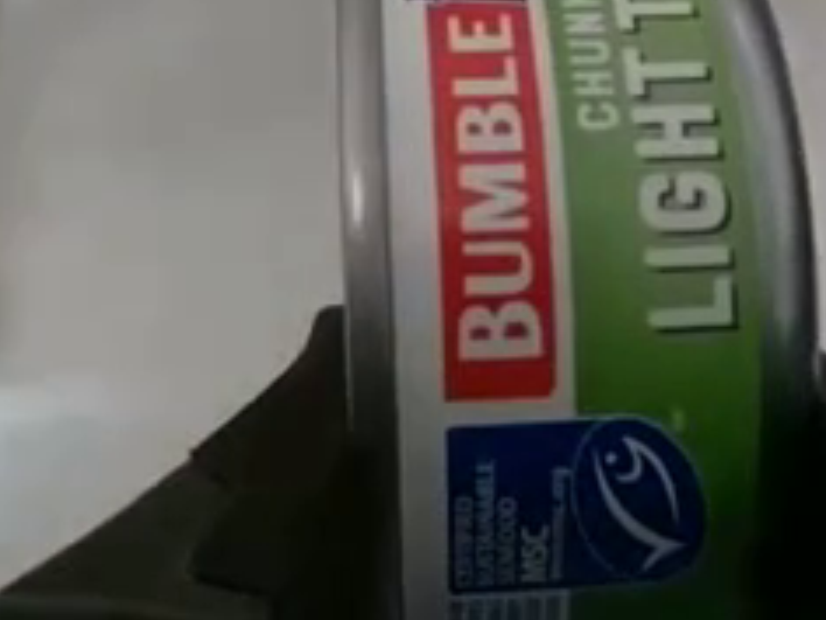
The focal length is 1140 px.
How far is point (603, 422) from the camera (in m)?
0.08
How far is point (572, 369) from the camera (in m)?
0.08
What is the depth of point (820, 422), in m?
0.08
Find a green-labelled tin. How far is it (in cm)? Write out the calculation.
Location: (586, 292)
Edges: (347, 298), (813, 292)
Size in the image = √((813 - 347)² + (298 - 292)²) = 466 px
Physical size ≈ 3.3 cm
Depth = focal length × physical size / size in the image = 1140 × 3.3 / 466 = 8.1 cm
